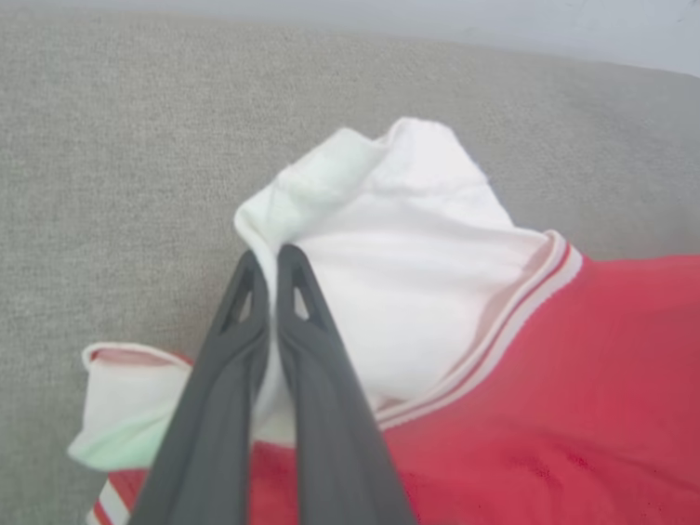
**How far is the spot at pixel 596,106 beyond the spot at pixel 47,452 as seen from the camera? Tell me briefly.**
Something like 25.3cm.

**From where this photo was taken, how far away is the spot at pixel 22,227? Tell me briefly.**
Close to 19.3cm.

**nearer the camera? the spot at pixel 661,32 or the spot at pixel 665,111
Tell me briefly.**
The spot at pixel 665,111 is in front.

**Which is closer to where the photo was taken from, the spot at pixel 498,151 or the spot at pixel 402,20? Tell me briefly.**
The spot at pixel 498,151 is nearer.

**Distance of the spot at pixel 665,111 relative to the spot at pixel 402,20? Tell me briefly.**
They're about 29.9cm apart.

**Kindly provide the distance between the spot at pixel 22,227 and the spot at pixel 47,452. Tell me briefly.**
My estimate is 10.0cm.

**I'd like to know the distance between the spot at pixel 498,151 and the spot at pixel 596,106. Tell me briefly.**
Estimated: 15.1cm.

